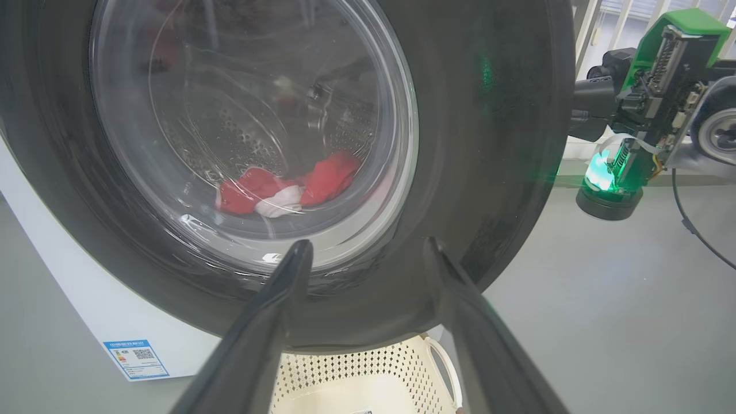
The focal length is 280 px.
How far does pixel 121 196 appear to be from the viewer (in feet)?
1.02

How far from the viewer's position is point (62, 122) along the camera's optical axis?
256 mm

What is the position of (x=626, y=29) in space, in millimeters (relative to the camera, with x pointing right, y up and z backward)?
(1032, 672, -1047)

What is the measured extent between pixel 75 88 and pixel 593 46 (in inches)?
60.03

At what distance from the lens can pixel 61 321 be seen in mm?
592

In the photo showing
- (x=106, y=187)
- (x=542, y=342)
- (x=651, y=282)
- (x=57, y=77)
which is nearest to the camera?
(x=57, y=77)

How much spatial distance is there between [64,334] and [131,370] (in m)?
0.26

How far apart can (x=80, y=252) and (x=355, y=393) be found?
0.48 meters

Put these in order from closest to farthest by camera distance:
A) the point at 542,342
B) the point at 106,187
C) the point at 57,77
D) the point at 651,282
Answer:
the point at 57,77, the point at 106,187, the point at 542,342, the point at 651,282

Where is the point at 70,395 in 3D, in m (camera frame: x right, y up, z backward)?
(-0.543, -0.363, -0.472)

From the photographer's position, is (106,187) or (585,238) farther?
(585,238)

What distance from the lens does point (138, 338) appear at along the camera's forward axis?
43.6cm

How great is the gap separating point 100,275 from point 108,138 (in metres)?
0.20

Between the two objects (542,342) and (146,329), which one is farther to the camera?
(542,342)

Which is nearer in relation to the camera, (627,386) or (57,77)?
(57,77)

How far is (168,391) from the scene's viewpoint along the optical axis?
0.49 meters

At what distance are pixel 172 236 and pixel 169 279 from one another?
0.05m

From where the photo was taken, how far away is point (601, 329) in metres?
0.64

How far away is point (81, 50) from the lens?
9.56 inches

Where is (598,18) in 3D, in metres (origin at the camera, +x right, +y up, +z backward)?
(0.890, 0.689, -1.019)

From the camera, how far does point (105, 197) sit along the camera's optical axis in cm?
30.0

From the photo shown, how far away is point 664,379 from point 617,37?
1207 millimetres

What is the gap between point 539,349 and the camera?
0.59 meters
